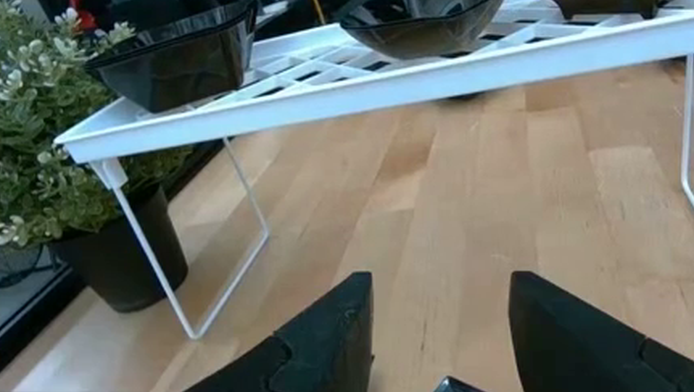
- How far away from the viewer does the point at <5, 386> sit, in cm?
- 37.3 cm.
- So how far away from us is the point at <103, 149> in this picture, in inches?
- 11.0 in.
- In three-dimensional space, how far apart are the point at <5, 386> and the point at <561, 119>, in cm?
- 49.7 cm.
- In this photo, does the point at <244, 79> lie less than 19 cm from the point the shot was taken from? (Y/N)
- N.
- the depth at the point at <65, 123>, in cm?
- 31.7 cm.
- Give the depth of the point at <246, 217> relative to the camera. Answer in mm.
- 496 mm.
